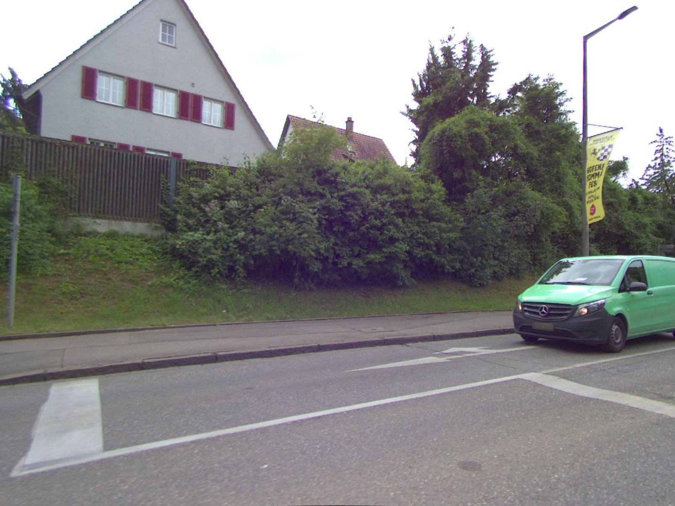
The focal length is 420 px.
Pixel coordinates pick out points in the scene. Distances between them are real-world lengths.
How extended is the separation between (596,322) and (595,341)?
2.16ft

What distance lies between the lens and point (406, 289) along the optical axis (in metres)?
13.6

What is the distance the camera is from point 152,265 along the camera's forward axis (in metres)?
10.8

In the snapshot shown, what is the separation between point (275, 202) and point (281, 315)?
356 centimetres

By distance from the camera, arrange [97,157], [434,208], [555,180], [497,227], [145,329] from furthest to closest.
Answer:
[555,180] → [497,227] → [434,208] → [97,157] → [145,329]

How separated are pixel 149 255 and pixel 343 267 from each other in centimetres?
543

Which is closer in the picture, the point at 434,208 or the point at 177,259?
the point at 177,259

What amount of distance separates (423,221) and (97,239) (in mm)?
9865

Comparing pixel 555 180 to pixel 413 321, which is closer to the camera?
pixel 413 321

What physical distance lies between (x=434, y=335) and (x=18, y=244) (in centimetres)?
934

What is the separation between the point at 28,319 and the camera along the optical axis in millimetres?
8007

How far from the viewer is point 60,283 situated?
927 cm

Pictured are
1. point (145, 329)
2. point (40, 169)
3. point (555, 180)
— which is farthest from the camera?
point (555, 180)

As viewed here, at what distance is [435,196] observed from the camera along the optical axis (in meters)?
14.8

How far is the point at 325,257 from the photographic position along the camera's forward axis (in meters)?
12.5

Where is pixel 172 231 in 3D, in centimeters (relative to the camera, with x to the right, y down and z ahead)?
(-449, -55, 1132)

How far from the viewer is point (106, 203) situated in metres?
11.8

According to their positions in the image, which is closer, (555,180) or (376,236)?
(376,236)

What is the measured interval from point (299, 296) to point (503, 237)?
10.4 metres

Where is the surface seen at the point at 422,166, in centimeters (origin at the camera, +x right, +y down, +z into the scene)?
(340, -331, 1662)

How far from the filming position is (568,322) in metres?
8.29

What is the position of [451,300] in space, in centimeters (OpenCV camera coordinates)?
(373, 148, 1358)

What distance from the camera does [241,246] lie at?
38.3ft
